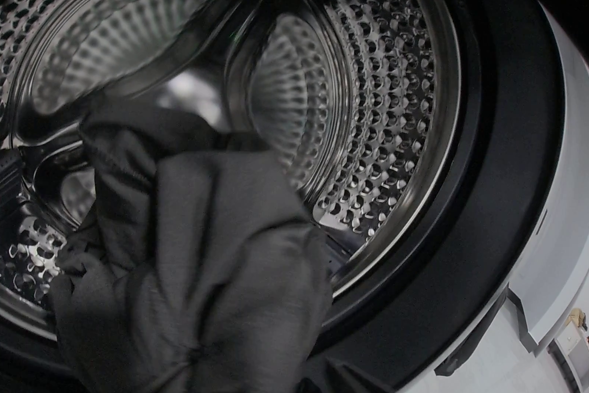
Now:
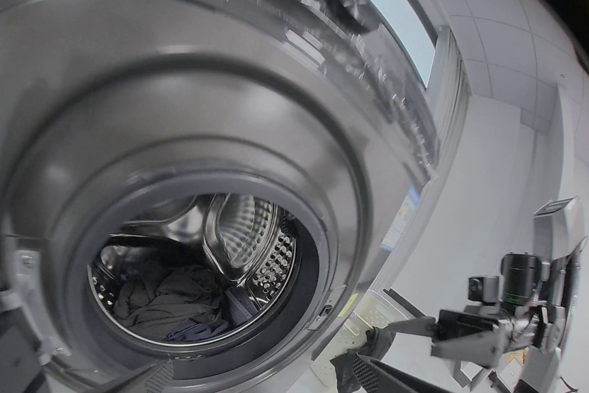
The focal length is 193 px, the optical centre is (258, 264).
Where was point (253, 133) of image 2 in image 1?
out of view
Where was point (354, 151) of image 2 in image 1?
out of view
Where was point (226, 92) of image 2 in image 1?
out of view
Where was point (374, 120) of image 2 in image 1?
out of view
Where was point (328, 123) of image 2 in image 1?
out of view
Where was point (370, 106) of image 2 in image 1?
out of view
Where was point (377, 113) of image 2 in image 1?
out of view
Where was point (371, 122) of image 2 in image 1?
out of view
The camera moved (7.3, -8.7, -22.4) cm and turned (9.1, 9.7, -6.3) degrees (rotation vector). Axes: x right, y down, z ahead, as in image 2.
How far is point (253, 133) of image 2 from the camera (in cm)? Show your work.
In image 1: out of view, so can't triangulate
Depth ≈ 12.5 cm
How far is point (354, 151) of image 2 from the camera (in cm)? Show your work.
In image 1: out of view, so can't triangulate
Depth ≈ 16.1 cm
